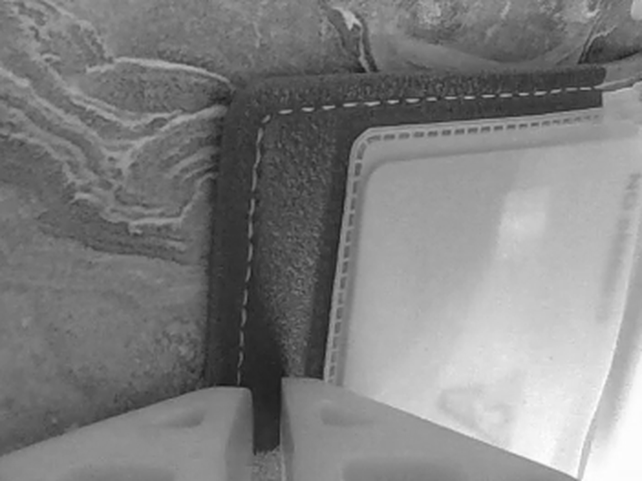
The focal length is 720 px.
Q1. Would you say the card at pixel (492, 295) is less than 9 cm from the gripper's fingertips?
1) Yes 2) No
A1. 1) Yes

